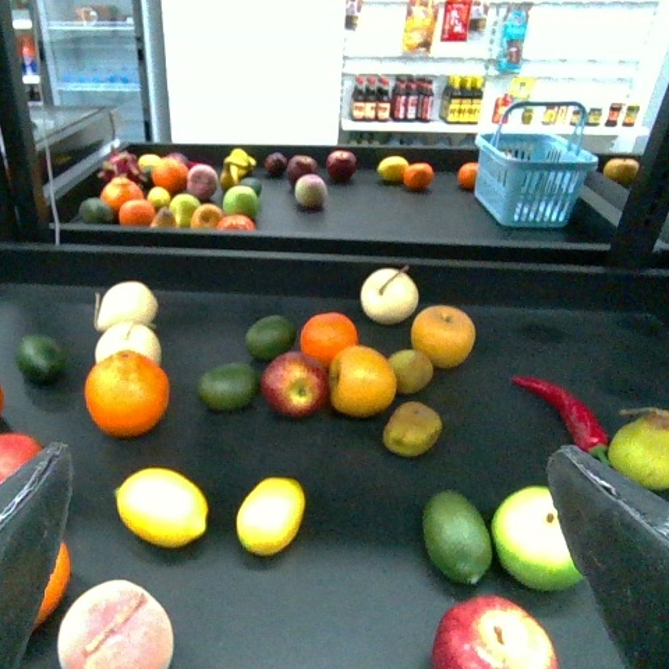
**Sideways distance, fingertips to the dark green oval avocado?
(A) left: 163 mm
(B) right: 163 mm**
(B) right: 163 mm

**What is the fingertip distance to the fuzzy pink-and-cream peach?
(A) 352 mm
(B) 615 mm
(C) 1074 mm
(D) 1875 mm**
(A) 352 mm

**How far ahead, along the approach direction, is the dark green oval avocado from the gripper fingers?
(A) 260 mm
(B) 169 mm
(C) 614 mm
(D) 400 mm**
(A) 260 mm

